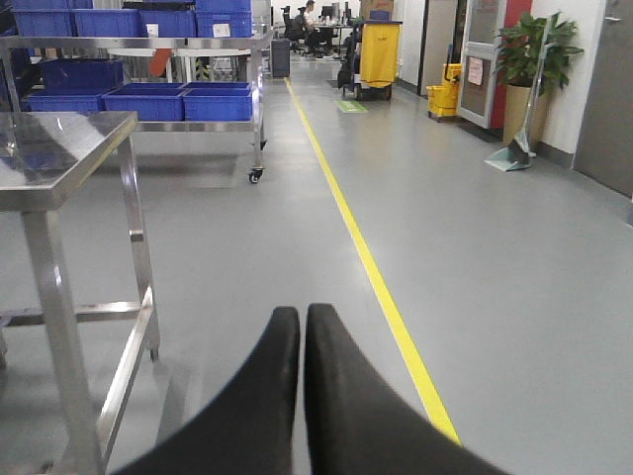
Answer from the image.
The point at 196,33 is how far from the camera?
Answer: 2.99 m
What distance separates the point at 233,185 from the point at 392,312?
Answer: 1.60 m
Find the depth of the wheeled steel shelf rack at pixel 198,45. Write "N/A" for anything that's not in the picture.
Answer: 2.83 m
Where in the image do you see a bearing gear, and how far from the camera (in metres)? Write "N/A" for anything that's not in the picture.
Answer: N/A
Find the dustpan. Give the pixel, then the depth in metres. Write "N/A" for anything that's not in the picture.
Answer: 515,157, 3.57 m
